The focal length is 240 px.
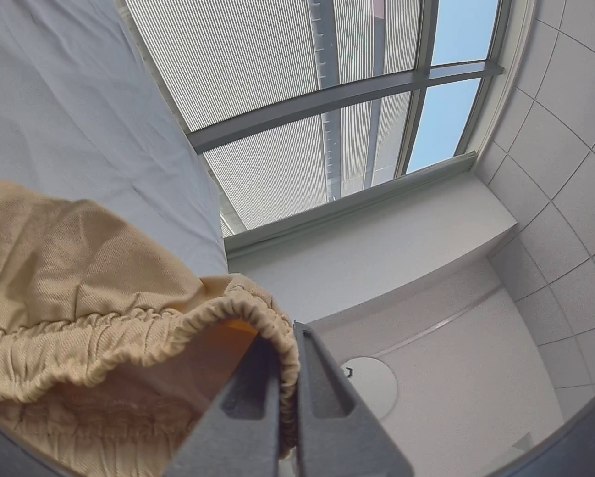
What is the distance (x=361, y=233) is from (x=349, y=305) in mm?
642

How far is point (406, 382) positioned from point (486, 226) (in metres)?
1.737

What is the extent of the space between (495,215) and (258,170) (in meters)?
2.431

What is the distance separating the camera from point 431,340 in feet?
7.445

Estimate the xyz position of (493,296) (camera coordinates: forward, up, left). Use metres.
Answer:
(2.376, -0.757, -2.324)

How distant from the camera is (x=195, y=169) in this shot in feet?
3.799

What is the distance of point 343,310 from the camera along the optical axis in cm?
189.5

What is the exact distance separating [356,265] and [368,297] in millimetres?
287

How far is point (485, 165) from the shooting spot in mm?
2176

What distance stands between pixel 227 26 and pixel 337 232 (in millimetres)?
1770

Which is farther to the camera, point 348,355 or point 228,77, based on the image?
point 348,355

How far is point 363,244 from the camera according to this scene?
2100mm

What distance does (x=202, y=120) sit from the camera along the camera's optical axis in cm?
125.8

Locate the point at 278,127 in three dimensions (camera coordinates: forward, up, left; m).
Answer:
(1.371, 0.684, 0.117)

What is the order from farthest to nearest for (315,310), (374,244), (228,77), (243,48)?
(374,244) > (315,310) > (228,77) > (243,48)

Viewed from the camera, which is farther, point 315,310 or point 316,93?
point 315,310

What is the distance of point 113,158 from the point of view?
0.472 m

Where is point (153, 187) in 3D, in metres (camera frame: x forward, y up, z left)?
(0.656, 0.151, 0.453)

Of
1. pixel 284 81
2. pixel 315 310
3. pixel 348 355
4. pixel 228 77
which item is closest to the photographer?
pixel 228 77

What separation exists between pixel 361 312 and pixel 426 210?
1158mm

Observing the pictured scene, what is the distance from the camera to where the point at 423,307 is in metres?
2.403

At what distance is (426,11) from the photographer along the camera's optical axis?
3.168 feet
